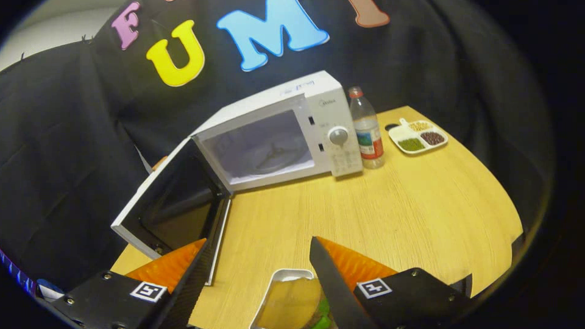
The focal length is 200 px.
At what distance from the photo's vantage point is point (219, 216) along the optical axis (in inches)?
17.96

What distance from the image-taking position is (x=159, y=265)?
0.082 meters

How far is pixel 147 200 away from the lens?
0.253 meters

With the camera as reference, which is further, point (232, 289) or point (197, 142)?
point (197, 142)

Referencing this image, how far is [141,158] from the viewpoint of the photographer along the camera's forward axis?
0.944 m

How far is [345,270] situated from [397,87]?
74.3cm

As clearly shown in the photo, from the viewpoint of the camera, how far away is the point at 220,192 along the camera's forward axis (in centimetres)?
52.4

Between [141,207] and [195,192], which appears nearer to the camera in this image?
[141,207]

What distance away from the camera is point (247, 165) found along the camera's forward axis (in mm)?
602

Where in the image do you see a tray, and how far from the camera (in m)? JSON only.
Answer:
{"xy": [283, 275], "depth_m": 0.275}

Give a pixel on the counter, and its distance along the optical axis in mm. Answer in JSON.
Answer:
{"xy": [414, 211], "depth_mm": 315}

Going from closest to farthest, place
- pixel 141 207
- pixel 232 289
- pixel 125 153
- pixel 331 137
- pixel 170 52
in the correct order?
pixel 141 207 < pixel 232 289 < pixel 331 137 < pixel 170 52 < pixel 125 153

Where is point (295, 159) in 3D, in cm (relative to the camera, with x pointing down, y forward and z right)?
(-1.6, 54.6, 0.8)

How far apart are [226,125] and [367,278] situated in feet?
1.443

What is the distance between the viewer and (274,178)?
0.527 meters

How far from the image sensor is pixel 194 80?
0.694 metres

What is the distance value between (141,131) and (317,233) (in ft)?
3.450

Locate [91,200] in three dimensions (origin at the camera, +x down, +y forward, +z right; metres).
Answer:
(0.207, 0.578, -0.953)

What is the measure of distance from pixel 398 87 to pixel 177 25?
0.946 metres
